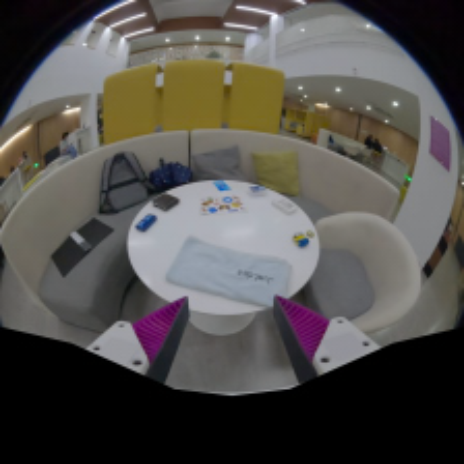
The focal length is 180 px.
<question>Estimate the camera's range to the white chair located at (375, 259).</question>
<answer>797 mm</answer>
<question>What's the depth of the round white table located at (162, 235) in this frame?</question>
<answer>684 mm</answer>
<question>Between the light blue-grey towel located at (226, 266) and the laptop located at (83, 247), which is nearer the lens?</question>
<answer>The light blue-grey towel</answer>
<question>Sanity check: how long is the light blue-grey towel located at (226, 266) really?</question>
<answer>379 mm</answer>
